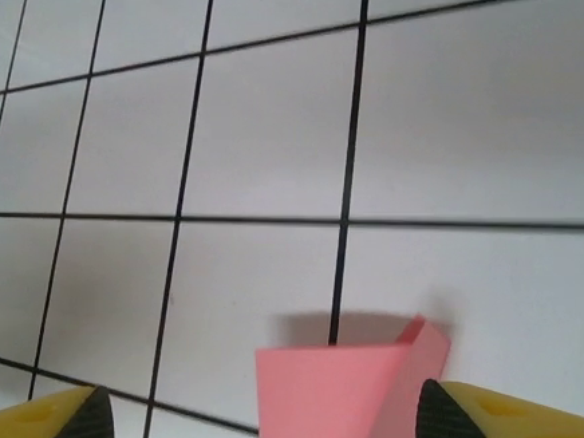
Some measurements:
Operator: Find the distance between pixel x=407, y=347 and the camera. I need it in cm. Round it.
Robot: about 21cm
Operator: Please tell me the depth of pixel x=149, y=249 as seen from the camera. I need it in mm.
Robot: about 298mm
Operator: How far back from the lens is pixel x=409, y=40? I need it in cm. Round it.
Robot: about 25cm
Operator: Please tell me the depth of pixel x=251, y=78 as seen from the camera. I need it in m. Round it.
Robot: about 0.29m
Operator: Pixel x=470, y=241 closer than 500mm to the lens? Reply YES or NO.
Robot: YES
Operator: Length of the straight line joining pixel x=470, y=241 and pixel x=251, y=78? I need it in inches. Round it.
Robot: about 6in
